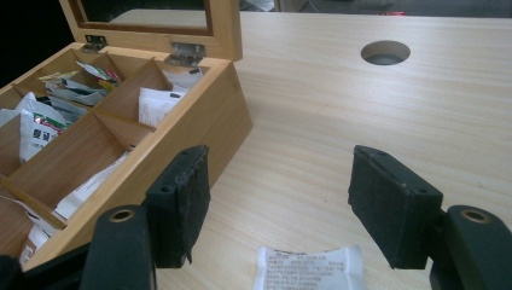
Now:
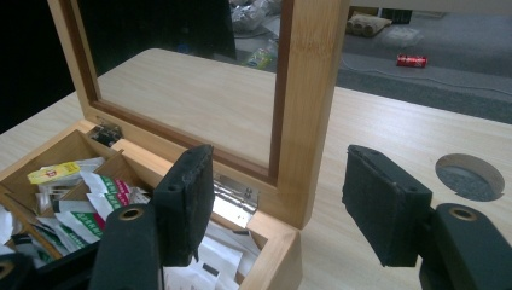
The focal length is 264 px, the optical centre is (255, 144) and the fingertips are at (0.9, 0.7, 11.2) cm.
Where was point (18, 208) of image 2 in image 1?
[34, 92]
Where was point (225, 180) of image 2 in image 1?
[181, 45]
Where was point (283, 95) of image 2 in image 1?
out of view
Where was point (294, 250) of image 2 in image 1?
[228, 73]
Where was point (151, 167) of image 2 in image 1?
[129, 54]
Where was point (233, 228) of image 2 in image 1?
[189, 70]
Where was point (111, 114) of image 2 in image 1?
[96, 28]
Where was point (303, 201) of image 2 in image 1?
[231, 36]
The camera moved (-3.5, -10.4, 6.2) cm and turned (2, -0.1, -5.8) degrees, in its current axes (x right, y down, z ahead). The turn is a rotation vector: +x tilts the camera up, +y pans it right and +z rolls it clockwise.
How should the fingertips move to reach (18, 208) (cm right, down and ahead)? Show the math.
In image 1: (34, 92)
Lens distortion: small
Corrected for the turn = (34, 92) rotated by (-2, 0.1, 5.8) degrees = (42, 80)
Parallax in y = 80 - 208 = -128 px
Pixels from centre = 80 - 144 = -64 px
Depth = (focal length × move down - pixels from centre × move ahead) / parallax = (264 × (-10.4) - (-64) × 6.2) / (-128) = (-2745.6 - (-396.8)) / (-128) = -2348.8 / (-128) = 18.4 cm
Right of the camera ≈ -16.7 cm
Down from the camera ≈ 4.5 cm
Offset = (right, down, depth) - fingertips = (-16.7, 4.5, 18.4) - (0.9, 0.7, 11.2) = (-17.6, 3.8, 7.2) cm
Between the fingers? no
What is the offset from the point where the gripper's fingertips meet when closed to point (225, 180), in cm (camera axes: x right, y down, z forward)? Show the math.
In image 1: (181, 45)
Lens distortion: small
Corrected for the turn = (181, 45) rotated by (-2, 0.1, 5.8) degrees = (192, 49)
Parallax in y = 49 - 180 = -131 px
Pixels from centre = 49 - 144 = -95 px
Depth = (focal length × move down - pixels from centre × move ahead) / parallax = (264 × (-10.4) - (-95) × 6.2) / (-131) = (-2745.6 - (-589)) / (-131) = -2156.6 / (-131) = 16.5 cm
Right of the camera = (x - centre x) × depth / focal length = (225 - 255) × 16.5 / 264 = -1.9 cm
Down from the camera = (y - centre y) × depth / focal length = (180 - 144) × 16.5 / 264 = 2.2 cm
Offset = (right, down, depth) - fingertips = (-1.9, 2.2, 16.5) - (0.9, 0.7, 11.2) = (-2.8, 1.5, 5.3) cm
Between the fingers? no
